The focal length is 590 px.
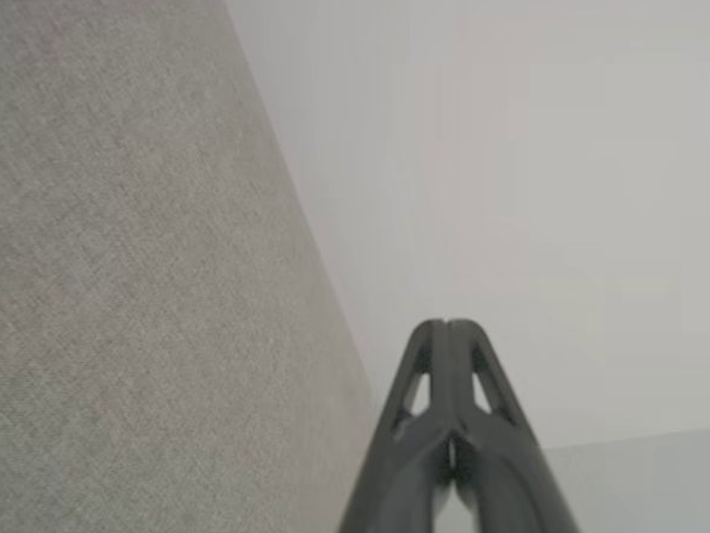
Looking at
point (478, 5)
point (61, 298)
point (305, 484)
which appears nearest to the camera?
point (61, 298)

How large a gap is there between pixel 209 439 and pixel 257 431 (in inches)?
1.92

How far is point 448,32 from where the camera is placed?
0.529 m

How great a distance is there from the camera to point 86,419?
222 millimetres

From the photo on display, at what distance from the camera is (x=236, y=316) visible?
1.092 feet

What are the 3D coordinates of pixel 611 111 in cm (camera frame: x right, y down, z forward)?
(24.6, -15.1, 53.1)

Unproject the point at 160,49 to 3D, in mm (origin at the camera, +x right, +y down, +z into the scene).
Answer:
(-98, -110, 309)

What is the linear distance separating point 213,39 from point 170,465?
0.251m

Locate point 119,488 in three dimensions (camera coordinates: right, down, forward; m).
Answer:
(-0.085, 0.081, 0.232)

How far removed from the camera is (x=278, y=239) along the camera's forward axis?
0.414m

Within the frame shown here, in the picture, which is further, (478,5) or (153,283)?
(478,5)

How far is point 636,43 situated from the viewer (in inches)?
19.47

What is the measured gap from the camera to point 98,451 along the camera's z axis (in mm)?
226

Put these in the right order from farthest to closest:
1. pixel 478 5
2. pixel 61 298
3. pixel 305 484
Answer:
pixel 478 5 → pixel 305 484 → pixel 61 298

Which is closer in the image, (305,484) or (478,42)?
(305,484)

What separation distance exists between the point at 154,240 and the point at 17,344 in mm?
84

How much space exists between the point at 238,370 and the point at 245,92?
0.196 m

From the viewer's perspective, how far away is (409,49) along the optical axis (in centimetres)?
54.4

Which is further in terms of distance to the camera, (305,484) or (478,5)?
(478,5)

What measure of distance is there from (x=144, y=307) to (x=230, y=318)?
69mm

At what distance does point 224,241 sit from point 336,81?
30.1 cm

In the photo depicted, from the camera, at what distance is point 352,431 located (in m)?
0.492

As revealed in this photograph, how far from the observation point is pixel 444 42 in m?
0.533
